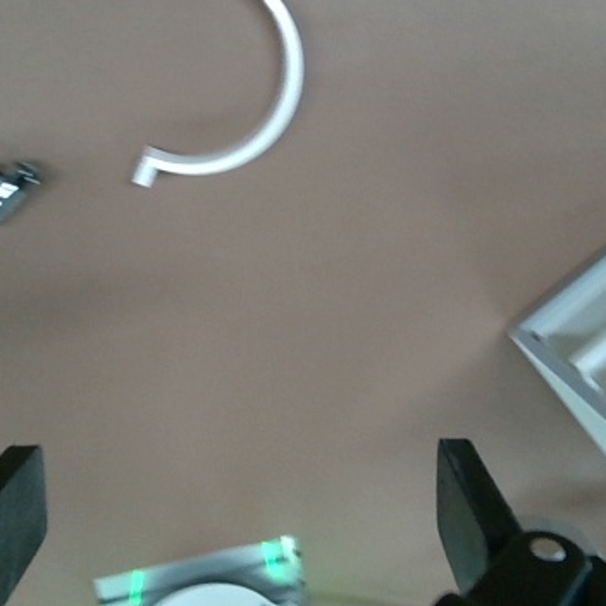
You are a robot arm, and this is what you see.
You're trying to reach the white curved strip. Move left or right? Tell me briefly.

Left!

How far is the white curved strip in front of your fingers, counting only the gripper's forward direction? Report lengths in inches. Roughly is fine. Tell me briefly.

14 inches in the pointing direction.

